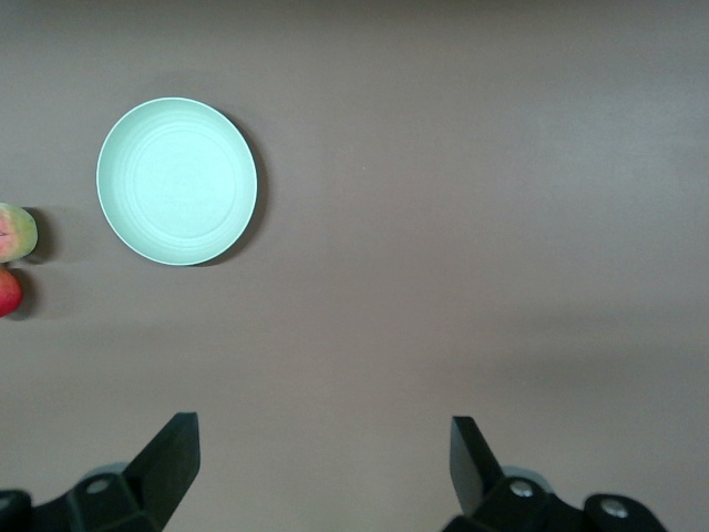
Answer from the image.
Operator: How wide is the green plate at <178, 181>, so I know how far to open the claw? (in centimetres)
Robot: Around 22.6 centimetres, I'd say.
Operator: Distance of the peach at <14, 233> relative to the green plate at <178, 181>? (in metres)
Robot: Estimated: 0.229 metres.
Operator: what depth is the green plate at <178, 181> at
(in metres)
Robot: About 0.605 metres from the camera.
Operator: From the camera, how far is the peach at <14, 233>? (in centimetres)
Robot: Approximately 57.9 centimetres.
